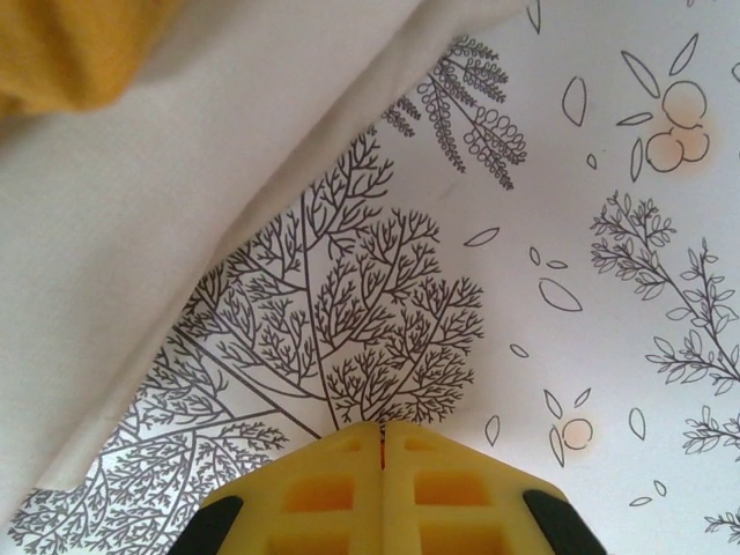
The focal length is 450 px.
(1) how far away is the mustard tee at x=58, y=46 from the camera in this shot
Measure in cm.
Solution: 3.2
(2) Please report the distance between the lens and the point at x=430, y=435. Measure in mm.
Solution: 83
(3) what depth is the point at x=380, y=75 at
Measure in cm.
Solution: 7.0
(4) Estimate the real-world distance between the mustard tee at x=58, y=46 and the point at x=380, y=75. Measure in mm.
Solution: 47
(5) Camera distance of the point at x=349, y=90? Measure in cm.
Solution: 6.8
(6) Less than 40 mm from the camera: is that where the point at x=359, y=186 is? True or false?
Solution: false
